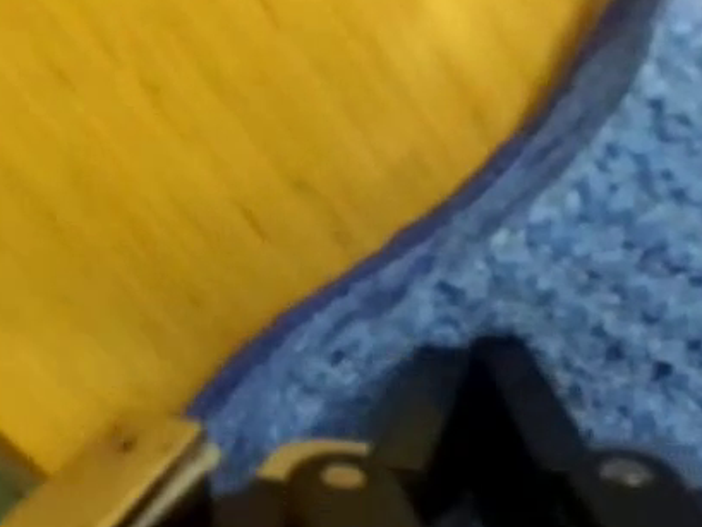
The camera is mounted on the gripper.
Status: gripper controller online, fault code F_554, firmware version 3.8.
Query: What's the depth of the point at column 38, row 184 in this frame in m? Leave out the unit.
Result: 0.155
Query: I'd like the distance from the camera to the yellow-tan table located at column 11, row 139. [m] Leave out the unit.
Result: 0.152
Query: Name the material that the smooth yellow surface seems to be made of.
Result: Wood, or a wood-look laminate.
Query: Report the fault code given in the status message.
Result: The fault code is F_554.
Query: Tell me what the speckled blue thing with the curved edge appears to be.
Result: It looks like a piece of thick textured fabric, such as a mat or towel.
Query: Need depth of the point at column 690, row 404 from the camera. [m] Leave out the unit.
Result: 0.164
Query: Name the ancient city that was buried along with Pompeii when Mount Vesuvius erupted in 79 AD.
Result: Herculaneum was buried along with Pompeii in that eruption.
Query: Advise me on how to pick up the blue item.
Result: Pinch its edge gently and lift slowly.
